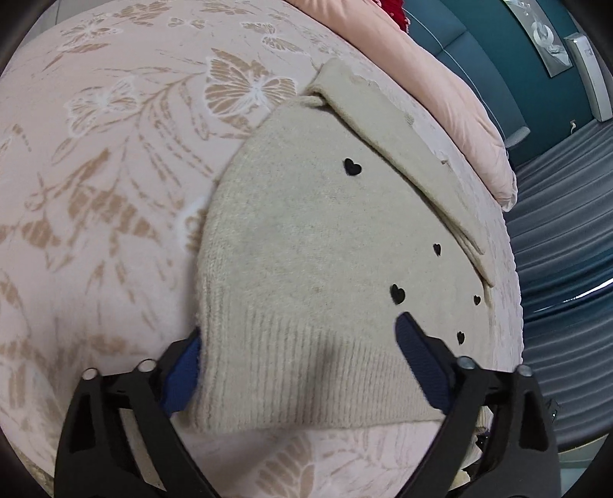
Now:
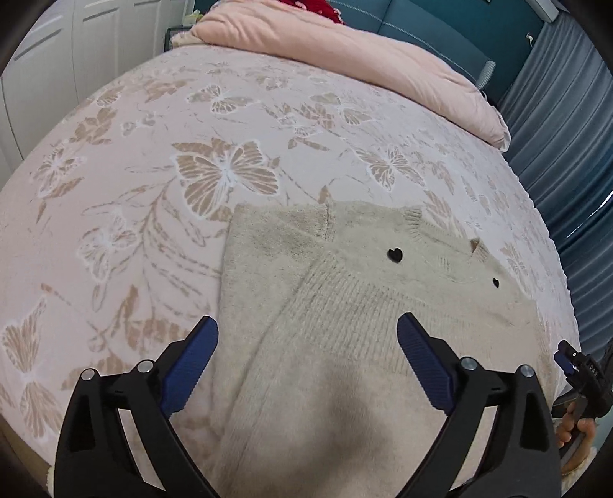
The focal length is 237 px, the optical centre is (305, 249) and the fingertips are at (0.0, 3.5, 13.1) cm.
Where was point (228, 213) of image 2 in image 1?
[244, 123]
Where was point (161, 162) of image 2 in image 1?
[195, 57]
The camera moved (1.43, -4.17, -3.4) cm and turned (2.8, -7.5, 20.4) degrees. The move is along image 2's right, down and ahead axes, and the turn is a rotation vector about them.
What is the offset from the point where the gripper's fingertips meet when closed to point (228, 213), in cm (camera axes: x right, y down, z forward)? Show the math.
Match in image 1: (244, 123)
Lens distortion: too large to triangulate
Depth by eye ≈ 22.0 cm
Right of the camera ≈ -7.5 cm
Down from the camera ≈ -3.6 cm
Offset = (right, down, depth) − fingertips = (-7.5, -3.6, 22.0) − (0.0, 3.5, 13.1) = (-7.5, -7.1, 8.9) cm
Between the fingers? no
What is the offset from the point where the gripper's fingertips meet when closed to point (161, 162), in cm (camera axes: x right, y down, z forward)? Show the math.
Match in image 1: (195, 57)
Lens distortion: too large to triangulate
Depth by eye ≈ 22.4 cm
Right of the camera ≈ -16.7 cm
Down from the camera ≈ -10.1 cm
Offset = (right, down, depth) − fingertips = (-16.7, -10.1, 22.4) − (0.0, 3.5, 13.1) = (-16.7, -13.6, 9.3) cm
Between the fingers? no
